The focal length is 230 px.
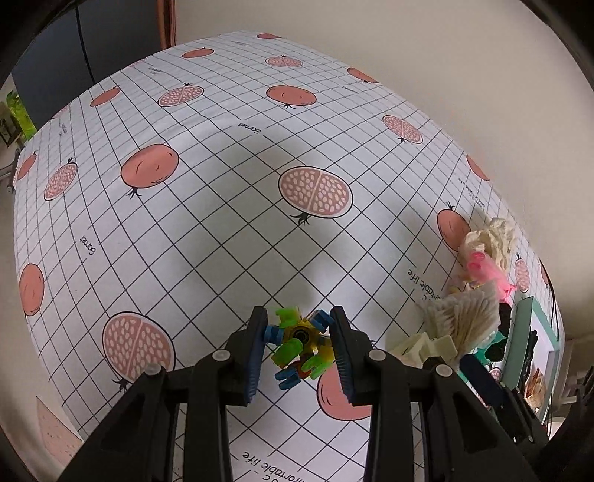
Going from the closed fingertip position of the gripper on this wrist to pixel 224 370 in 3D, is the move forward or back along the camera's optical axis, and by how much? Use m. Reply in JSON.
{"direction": "back", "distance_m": 0.060}

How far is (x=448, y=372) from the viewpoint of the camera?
61 millimetres

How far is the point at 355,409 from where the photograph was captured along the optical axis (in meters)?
0.15

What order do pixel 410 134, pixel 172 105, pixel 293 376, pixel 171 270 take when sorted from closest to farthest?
pixel 293 376 → pixel 171 270 → pixel 172 105 → pixel 410 134

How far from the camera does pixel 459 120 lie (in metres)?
0.30

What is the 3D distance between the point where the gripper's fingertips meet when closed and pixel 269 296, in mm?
43

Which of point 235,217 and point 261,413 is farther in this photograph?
point 235,217

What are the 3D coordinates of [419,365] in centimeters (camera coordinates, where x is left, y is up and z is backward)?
(-9.2, -8.2, -13.8)

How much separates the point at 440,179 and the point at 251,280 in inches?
11.06

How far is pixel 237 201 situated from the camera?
19.2 centimetres

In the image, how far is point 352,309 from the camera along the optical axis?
0.18m

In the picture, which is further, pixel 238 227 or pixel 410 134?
pixel 410 134

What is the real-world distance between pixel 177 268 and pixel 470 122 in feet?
1.72

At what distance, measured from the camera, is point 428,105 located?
0.32 meters

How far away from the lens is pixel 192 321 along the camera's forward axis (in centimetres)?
15.2

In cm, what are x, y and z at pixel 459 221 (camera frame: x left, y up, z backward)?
(-21.2, 4.3, -23.9)

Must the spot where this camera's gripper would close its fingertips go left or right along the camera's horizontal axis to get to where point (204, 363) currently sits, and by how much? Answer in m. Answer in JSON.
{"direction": "left", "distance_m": 0.032}

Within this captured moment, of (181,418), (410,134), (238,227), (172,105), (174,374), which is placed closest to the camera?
(174,374)

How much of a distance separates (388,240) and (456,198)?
155mm

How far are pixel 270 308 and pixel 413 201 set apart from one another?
0.20 meters

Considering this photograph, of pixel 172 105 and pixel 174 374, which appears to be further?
pixel 172 105

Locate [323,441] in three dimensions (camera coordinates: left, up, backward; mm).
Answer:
(-22, -146, -134)

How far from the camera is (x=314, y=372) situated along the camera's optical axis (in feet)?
0.33

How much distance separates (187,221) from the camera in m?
0.18

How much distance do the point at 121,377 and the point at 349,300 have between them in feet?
0.66

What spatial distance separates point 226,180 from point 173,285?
10.6 centimetres

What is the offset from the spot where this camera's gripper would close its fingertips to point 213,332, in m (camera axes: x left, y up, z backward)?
(0.060, -0.021, -0.022)
